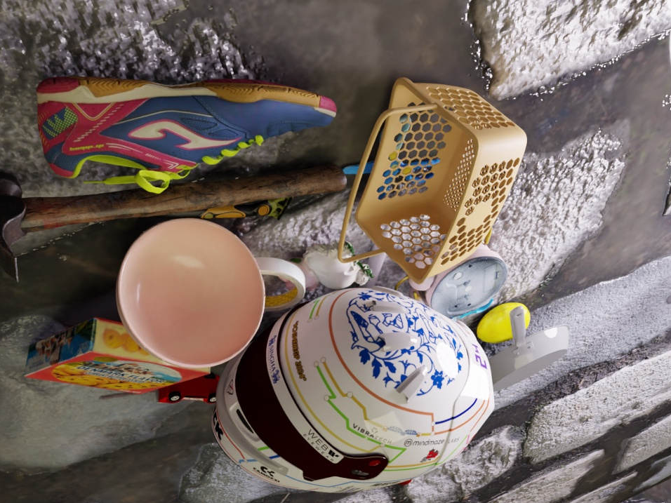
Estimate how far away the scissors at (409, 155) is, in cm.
71.7
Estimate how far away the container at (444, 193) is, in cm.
65.6
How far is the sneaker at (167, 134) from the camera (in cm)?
55.0
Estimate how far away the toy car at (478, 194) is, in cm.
79.2
